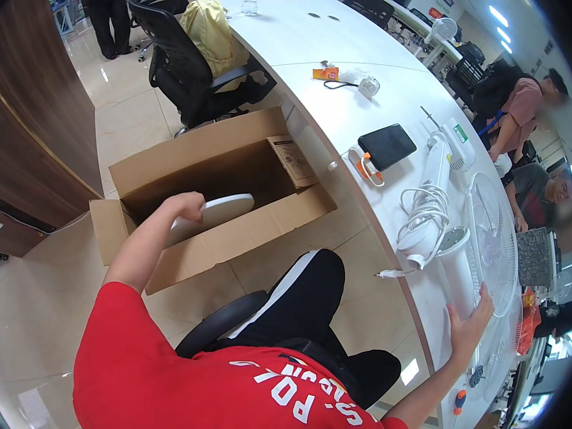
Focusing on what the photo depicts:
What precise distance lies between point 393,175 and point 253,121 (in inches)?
17.61

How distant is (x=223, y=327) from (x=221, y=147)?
0.506m

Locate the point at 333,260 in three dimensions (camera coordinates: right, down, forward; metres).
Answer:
(0.146, 0.139, 0.651)

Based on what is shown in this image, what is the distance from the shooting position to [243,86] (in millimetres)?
827

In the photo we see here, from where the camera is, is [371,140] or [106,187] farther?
[106,187]

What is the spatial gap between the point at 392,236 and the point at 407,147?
203mm

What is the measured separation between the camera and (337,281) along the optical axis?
630 mm

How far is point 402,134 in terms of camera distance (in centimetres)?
43.6

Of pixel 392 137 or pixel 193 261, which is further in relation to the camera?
pixel 193 261

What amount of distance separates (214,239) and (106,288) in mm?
324

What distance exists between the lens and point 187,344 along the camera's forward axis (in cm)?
40.9

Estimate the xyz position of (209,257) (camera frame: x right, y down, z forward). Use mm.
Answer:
(-193, 110, 528)

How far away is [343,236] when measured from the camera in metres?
1.218

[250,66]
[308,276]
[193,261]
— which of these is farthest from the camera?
[250,66]

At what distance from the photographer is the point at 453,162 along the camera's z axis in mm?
474

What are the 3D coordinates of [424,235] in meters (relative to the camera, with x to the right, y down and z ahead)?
(0.235, 0.035, 0.318)

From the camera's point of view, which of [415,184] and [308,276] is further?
[308,276]

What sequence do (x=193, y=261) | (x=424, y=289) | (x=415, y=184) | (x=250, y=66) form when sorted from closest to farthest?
(x=424, y=289) < (x=415, y=184) < (x=193, y=261) < (x=250, y=66)

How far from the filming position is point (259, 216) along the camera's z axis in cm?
61.2

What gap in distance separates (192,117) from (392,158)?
2.322ft

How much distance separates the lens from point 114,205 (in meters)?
0.493

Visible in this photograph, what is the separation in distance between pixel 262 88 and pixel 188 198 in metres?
0.639

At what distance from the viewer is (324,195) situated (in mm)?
671
